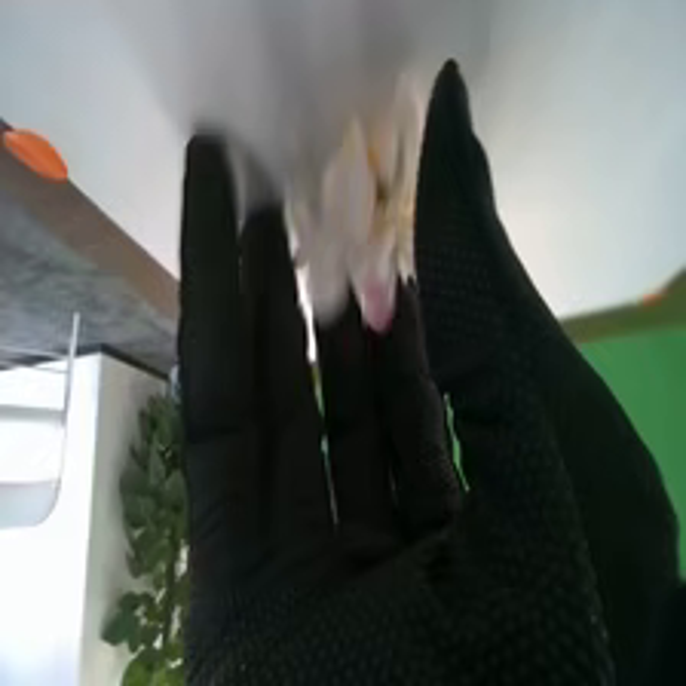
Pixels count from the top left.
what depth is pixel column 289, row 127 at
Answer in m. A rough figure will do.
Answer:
Its depth is about 0.11 m.
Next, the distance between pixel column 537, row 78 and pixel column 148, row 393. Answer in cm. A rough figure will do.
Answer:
Roughly 309 cm in a straight line.
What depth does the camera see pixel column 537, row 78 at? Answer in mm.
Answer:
Maybe 113 mm.
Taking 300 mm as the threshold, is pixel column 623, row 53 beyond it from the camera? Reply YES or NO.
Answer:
NO
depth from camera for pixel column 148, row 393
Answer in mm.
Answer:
I'd say 2727 mm.
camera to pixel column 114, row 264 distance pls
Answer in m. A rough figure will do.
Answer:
The camera is 0.17 m from pixel column 114, row 264.
